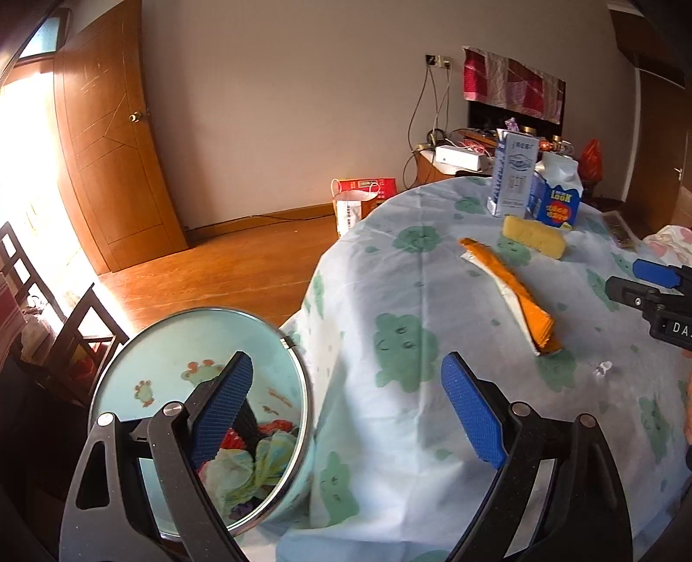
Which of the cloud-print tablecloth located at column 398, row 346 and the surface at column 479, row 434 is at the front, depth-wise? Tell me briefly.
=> Looks like the surface at column 479, row 434.
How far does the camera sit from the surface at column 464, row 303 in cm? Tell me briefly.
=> 20.8 centimetres or so.
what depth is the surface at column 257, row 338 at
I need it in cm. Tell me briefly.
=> Roughly 23.6 centimetres from the viewpoint.
